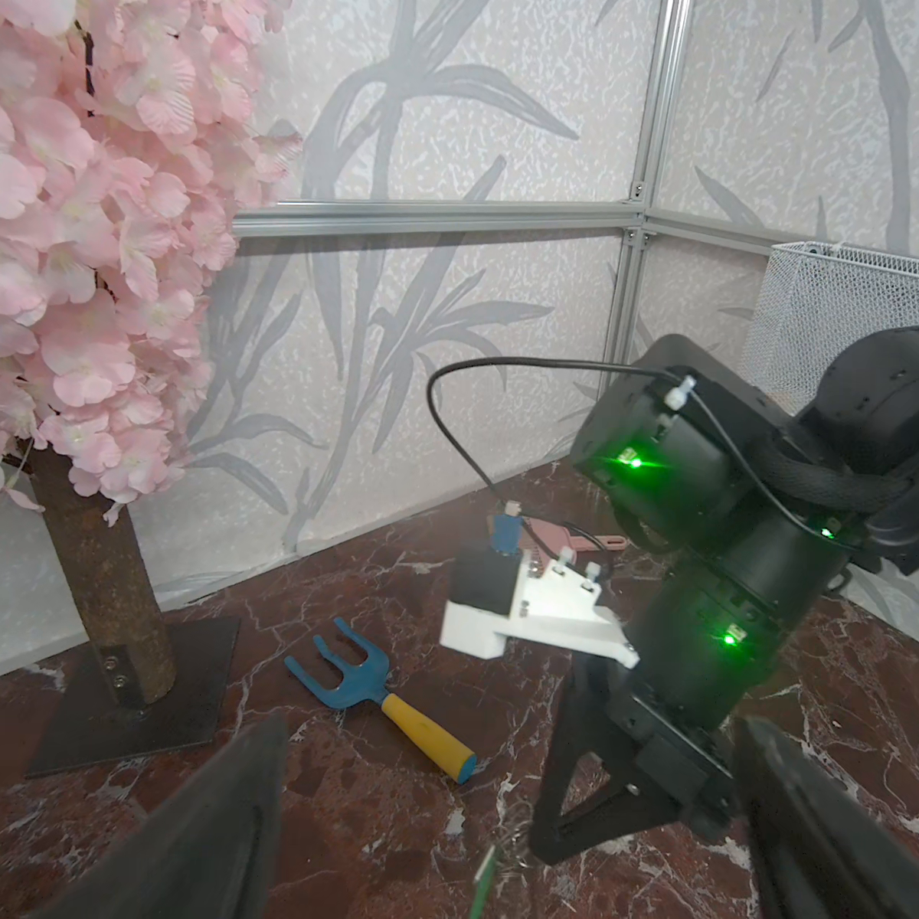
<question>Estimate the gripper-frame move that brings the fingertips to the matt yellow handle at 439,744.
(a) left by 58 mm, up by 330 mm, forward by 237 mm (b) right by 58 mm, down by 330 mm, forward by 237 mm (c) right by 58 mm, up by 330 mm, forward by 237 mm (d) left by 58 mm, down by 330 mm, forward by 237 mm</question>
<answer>(d) left by 58 mm, down by 330 mm, forward by 237 mm</answer>
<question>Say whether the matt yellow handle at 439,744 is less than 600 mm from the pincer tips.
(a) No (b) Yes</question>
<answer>(b) Yes</answer>
